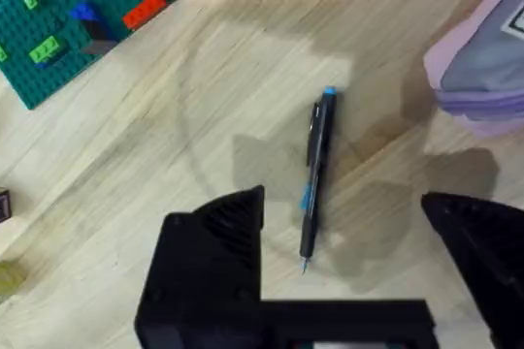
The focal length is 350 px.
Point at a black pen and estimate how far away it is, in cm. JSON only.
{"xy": [315, 179], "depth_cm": 25.9}
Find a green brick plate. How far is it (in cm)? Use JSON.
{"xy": [44, 39], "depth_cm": 27.3}
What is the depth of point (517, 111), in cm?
17.3
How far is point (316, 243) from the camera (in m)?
0.285
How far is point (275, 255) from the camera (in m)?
0.296
